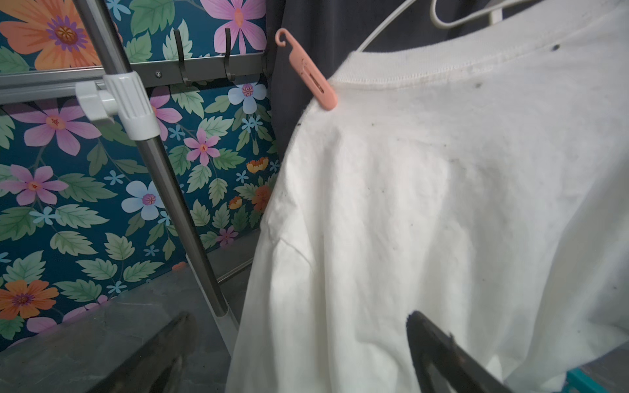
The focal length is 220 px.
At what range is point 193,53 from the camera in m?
0.38

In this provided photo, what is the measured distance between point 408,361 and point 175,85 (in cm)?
50.1

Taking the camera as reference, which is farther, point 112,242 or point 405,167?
point 112,242

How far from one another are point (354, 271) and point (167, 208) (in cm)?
21.3

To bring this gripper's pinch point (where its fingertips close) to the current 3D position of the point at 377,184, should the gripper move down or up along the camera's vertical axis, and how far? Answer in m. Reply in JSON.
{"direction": "up", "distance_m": 0.062}

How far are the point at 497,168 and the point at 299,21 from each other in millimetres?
325

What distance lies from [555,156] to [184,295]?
1.938ft

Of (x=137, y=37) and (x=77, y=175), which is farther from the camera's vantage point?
(x=77, y=175)

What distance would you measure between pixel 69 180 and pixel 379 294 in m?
0.51

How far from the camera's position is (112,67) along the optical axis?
0.17m

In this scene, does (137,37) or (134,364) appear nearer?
(134,364)

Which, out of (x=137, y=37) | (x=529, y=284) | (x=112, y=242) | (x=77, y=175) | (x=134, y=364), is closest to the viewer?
(x=134, y=364)

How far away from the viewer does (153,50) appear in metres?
0.35

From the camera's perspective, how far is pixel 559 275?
0.627 ft

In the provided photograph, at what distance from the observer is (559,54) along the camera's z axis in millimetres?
166

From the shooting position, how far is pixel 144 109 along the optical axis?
193 mm

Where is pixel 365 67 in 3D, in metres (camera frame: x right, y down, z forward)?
(0.059, -0.117, 0.210)

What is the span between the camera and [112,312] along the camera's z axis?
449mm

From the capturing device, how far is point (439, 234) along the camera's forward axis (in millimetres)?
193

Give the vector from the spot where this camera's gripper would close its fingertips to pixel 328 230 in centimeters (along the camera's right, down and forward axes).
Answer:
(2.2, -2.3, 9.9)

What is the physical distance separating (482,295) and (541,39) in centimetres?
19.7

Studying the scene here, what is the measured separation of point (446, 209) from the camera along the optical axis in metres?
0.19

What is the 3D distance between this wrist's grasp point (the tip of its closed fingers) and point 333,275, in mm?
99

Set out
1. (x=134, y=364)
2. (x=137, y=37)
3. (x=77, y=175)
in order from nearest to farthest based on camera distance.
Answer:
1. (x=134, y=364)
2. (x=137, y=37)
3. (x=77, y=175)

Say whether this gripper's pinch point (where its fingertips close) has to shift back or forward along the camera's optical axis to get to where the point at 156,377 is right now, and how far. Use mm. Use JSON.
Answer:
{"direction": "back", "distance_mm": 24}

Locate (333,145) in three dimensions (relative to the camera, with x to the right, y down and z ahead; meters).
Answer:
(0.026, -0.045, 0.201)

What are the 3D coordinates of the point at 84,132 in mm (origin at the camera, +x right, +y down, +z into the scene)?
(-357, -101, 355)
